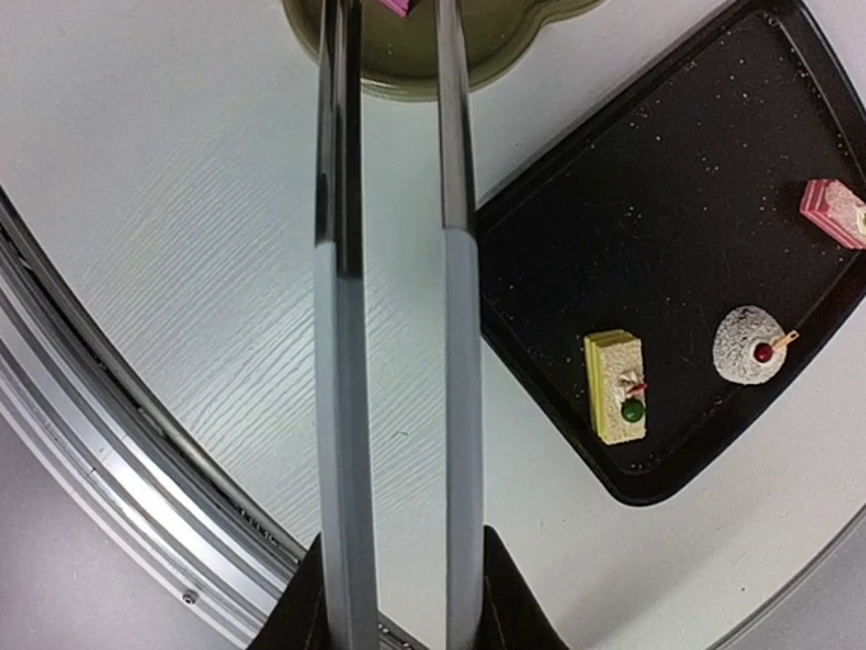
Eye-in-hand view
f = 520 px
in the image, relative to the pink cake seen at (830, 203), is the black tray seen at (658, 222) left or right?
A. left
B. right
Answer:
A
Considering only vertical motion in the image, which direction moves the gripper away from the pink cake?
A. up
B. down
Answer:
B
